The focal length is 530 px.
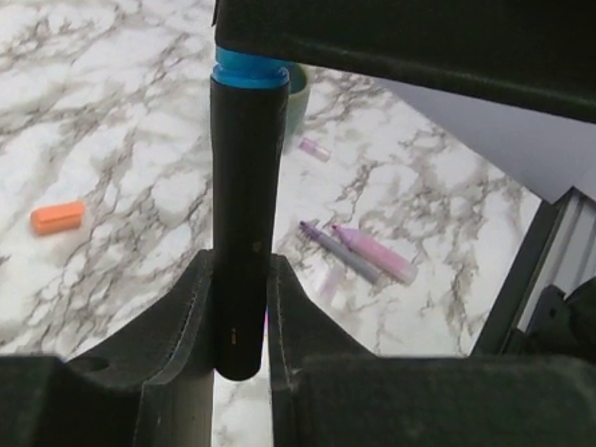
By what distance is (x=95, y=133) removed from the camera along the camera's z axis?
54.5 centimetres

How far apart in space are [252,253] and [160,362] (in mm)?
43

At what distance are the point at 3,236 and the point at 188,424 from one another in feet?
1.403

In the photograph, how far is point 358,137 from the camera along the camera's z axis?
2.276 feet

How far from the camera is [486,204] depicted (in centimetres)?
70.1

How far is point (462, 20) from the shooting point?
0.089 metres

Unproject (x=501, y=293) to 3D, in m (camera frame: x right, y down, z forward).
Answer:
(0.231, 0.079, 0.611)

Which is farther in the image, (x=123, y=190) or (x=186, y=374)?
(x=123, y=190)

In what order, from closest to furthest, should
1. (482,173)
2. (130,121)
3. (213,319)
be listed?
(213,319), (130,121), (482,173)

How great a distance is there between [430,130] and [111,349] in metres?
0.729

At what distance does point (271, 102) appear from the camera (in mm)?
96

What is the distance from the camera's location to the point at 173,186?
1.768 feet

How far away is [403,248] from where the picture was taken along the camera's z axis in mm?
601

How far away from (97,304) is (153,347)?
388 millimetres

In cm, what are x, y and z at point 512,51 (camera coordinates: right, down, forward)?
(3.7, -2.9, 9.0)

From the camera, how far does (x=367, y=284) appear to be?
0.552 metres

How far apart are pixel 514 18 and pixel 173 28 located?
27.01 inches

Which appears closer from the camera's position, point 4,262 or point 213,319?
point 213,319

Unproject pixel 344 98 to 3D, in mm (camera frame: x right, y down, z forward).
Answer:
(65, -176, 736)

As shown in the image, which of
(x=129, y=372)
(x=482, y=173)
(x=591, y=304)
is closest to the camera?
(x=129, y=372)

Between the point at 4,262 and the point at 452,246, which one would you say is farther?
the point at 452,246

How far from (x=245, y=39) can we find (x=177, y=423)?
6.4cm

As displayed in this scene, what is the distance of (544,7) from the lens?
0.088 meters
